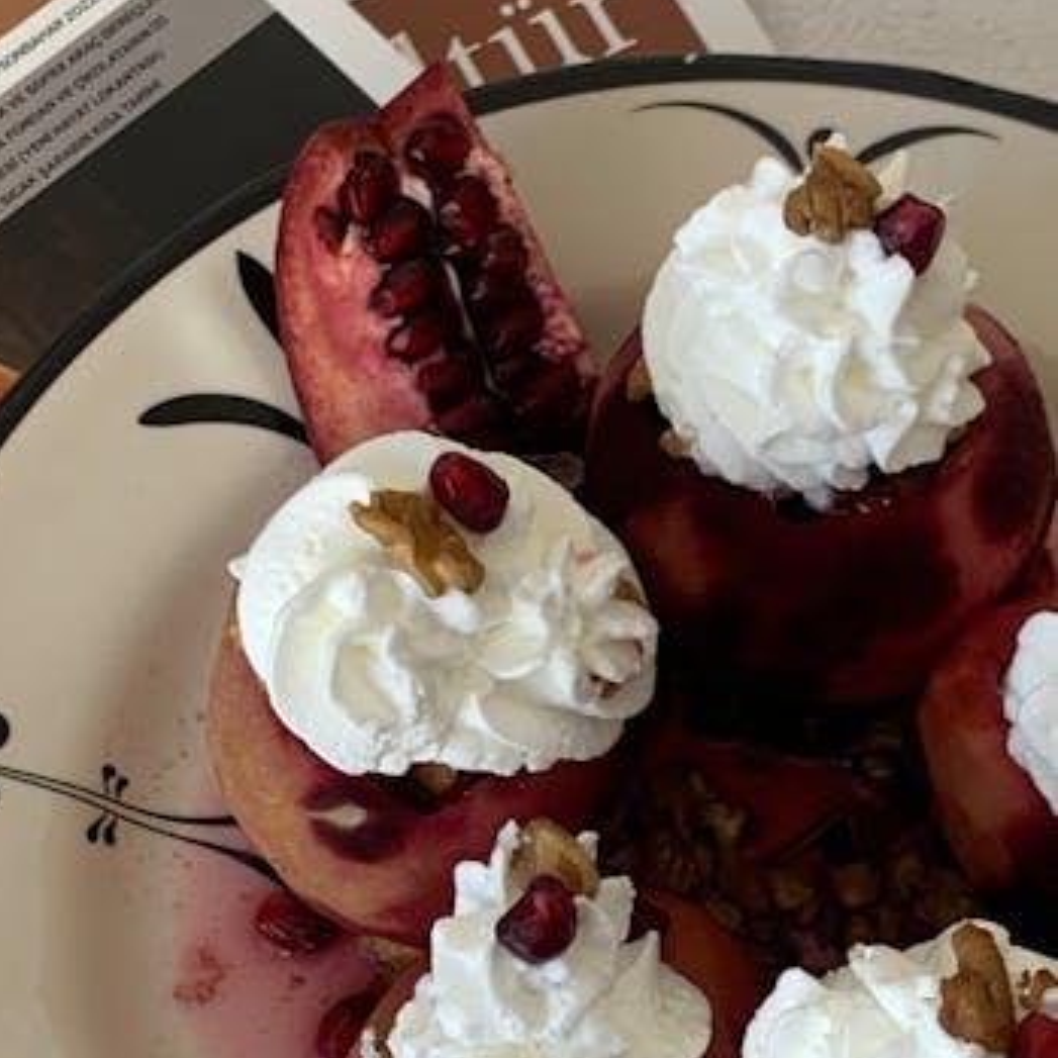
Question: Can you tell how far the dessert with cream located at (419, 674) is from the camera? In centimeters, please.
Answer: About 51.0 centimeters.

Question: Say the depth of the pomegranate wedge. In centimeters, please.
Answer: About 55.3 centimeters.

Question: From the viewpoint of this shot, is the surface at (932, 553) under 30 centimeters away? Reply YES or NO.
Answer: NO.

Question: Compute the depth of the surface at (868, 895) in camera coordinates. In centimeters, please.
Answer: About 56.4 centimeters.

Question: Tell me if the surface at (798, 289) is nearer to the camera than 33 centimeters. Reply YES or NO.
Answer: NO.

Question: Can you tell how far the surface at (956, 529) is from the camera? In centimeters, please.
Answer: About 53.0 centimeters.

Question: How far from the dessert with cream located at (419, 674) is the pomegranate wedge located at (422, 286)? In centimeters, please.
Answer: About 7.4 centimeters.

